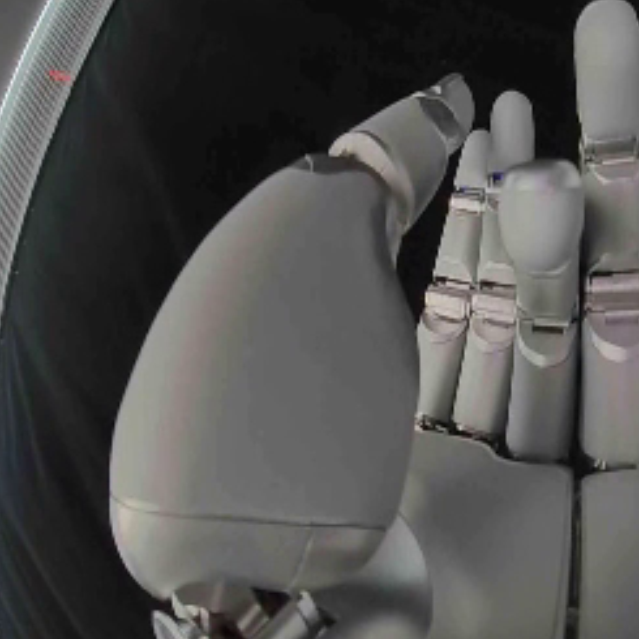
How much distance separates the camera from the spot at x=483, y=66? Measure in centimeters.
Approx. 49.9 cm.

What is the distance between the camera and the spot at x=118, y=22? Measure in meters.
Approx. 1.037 m.

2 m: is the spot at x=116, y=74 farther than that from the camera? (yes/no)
No.

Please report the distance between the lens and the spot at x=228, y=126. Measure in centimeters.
Approx. 71.9 cm.

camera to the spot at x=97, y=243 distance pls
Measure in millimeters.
Approx. 868 mm.

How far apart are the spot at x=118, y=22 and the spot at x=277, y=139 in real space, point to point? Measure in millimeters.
Approx. 983 mm.

